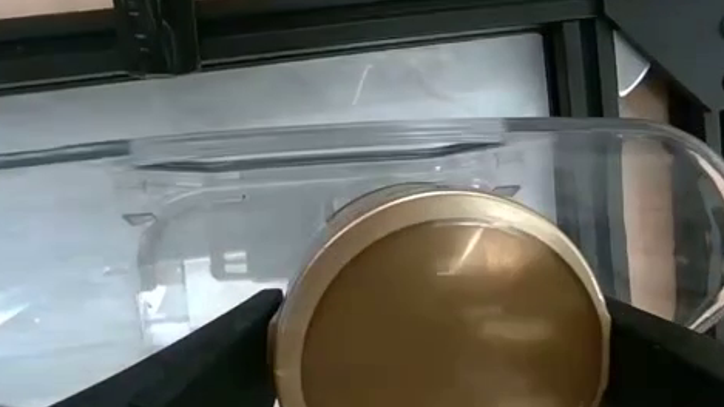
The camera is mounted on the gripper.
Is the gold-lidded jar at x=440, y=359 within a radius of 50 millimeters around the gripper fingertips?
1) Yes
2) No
1) Yes
